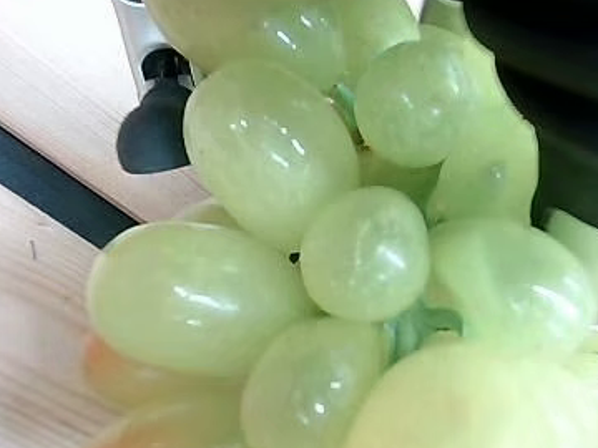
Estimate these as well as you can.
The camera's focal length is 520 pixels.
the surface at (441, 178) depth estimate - 9 centimeters
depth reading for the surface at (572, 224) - 7 centimeters
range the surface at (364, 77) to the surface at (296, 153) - 2 centimeters
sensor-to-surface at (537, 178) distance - 8 centimeters
